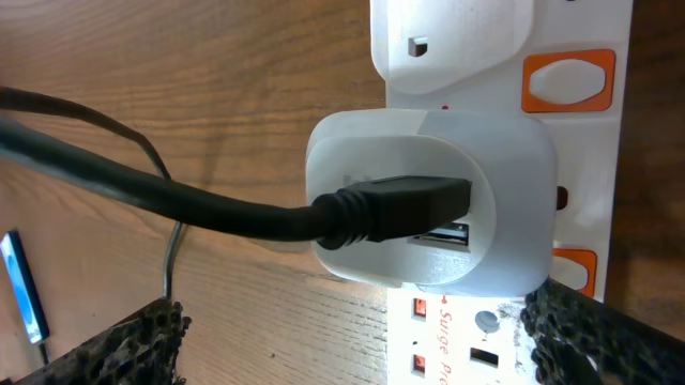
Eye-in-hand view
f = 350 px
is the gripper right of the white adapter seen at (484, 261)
No

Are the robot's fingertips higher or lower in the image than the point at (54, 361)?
Higher

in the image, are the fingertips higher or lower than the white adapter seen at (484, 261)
Lower

